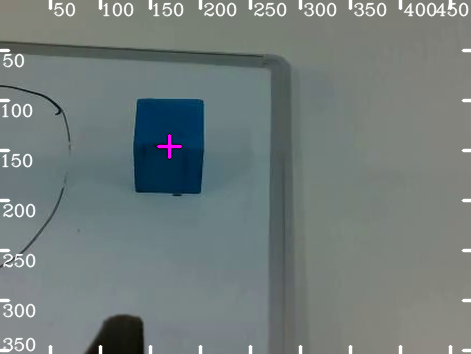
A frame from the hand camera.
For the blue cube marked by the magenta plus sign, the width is 0.05 m.
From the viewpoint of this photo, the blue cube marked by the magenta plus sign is 0.45 m away.
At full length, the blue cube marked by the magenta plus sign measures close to 0.07 m.
